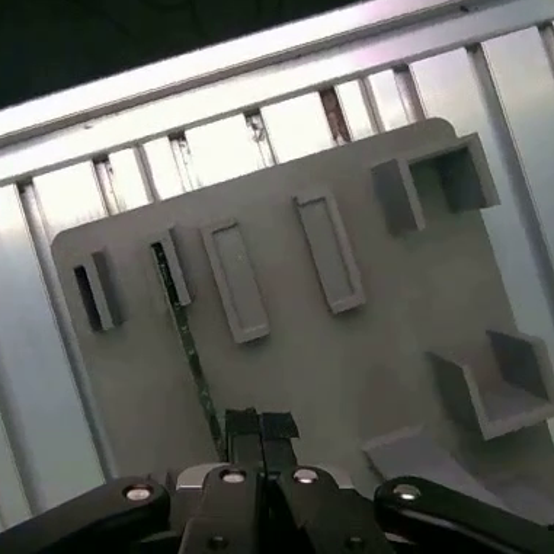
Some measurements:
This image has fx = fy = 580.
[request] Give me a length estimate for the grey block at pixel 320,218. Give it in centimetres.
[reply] 5.8 centimetres.
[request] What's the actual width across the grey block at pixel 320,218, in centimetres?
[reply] 1.8 centimetres.
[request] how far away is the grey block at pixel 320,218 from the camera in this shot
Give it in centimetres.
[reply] 27.3 centimetres.
